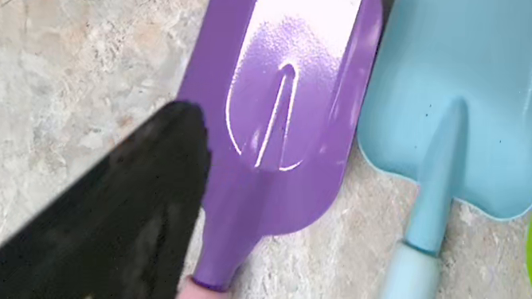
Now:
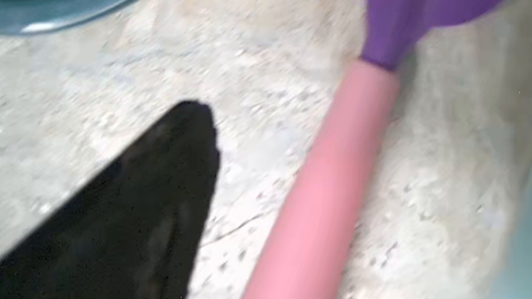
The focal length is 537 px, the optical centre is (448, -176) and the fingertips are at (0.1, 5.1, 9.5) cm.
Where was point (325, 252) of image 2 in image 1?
out of view
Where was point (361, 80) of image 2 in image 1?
out of view
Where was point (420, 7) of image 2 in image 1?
[257, 214]
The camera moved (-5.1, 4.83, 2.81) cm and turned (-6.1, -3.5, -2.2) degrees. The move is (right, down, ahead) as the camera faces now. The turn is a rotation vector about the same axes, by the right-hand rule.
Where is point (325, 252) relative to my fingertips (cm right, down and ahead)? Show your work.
Same point in image 1: out of view, so can't triangulate
Estimated depth ≈ 14.6 cm
Right of the camera ≈ -3.4 cm
Down from the camera ≈ 10.9 cm
Offset = (right, down, depth) − fingertips = (-3.4, 10.9, 14.6) − (0.1, 5.1, 9.5) = (-3.5, 5.8, 5.1) cm
Between the fingers? no
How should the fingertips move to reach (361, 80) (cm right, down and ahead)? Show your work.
Same point in image 1: out of view, so can't triangulate
Estimated depth ≈ 16.5 cm
Right of the camera ≈ -2.7 cm
Down from the camera ≈ 7.4 cm
Offset = (right, down, depth) − fingertips = (-2.7, 7.4, 16.5) − (0.1, 5.1, 9.5) = (-2.8, 2.3, 7.0) cm
Between the fingers? no
